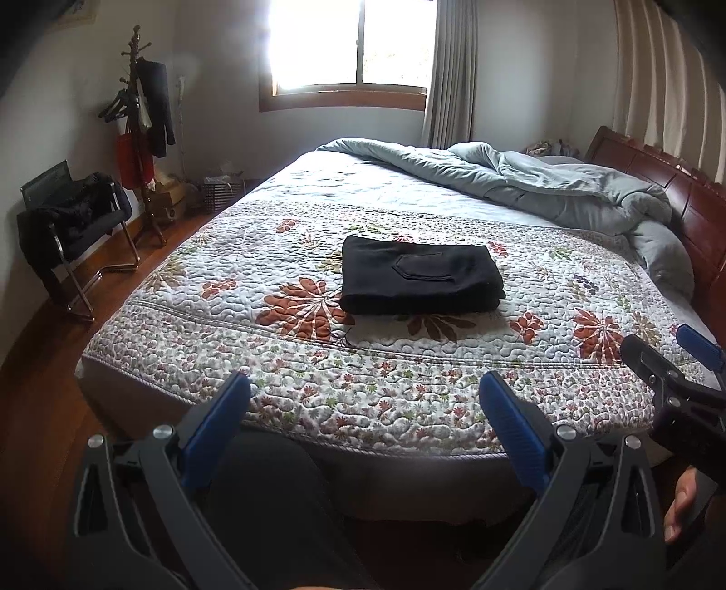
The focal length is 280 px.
Operator: For this image, determine the depth of point (446,68). [centimeters] Roughly is fine. Tell me briefly.
Robot: 145cm.
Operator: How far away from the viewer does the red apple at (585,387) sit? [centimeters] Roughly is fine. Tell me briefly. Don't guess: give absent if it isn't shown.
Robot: absent
Operator: Where in the image do you see any black pants, and how far from the camera (in centimeters)? Don't guess: give absent if it isn't shown.
Robot: (420,282), 49cm
Operator: Compute the norm of the vector from point (414,233) to point (271,145). [centimeters] Roughly is fine. Tell me briefly.
Robot: About 197cm apart.
